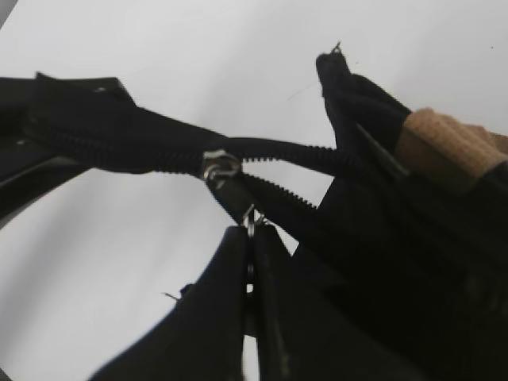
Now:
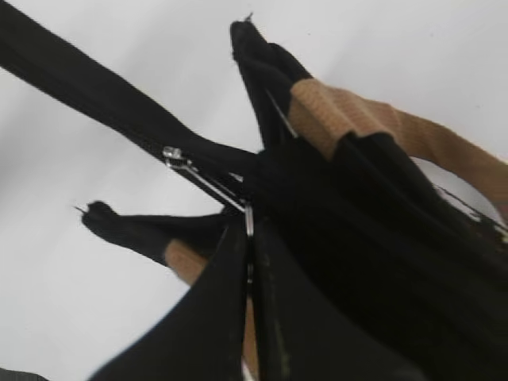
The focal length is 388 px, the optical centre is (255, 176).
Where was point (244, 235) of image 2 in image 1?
on the gripper
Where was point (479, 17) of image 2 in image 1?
out of view
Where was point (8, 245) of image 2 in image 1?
[84, 315]
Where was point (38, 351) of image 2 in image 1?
out of view
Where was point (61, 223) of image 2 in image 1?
[135, 288]
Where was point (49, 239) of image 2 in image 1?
[124, 306]
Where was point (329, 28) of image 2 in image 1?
[393, 53]
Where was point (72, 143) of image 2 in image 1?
[140, 204]
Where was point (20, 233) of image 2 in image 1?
[95, 302]
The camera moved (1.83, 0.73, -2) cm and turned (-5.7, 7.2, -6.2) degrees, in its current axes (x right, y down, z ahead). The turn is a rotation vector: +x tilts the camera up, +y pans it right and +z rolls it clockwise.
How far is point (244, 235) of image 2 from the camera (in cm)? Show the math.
Same point in image 1: it moves with the camera, so can't triangulate
Estimated depth ~ 10.9 cm
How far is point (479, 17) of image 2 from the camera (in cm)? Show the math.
Same point in image 1: out of view, so can't triangulate
Estimated depth ~ 29.2 cm
